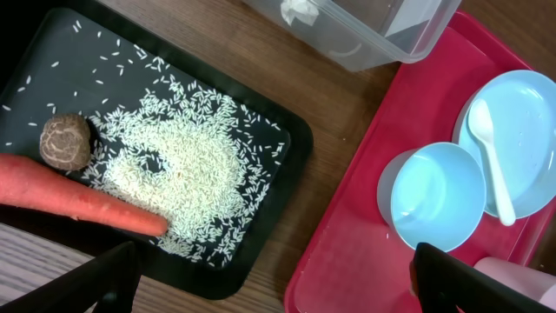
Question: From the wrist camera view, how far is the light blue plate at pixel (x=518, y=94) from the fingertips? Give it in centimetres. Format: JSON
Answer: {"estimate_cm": 42.6}

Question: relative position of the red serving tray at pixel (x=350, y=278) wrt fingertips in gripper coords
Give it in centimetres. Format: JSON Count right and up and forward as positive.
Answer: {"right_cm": 8.5, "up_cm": -20.1, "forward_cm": 16.3}

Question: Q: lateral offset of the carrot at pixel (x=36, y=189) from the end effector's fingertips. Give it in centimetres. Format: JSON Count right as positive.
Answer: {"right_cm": -19.2}

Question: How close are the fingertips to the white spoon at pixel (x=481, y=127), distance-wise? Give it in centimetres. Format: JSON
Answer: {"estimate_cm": 35.3}

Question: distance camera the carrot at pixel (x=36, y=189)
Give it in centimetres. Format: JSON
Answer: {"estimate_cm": 22.2}

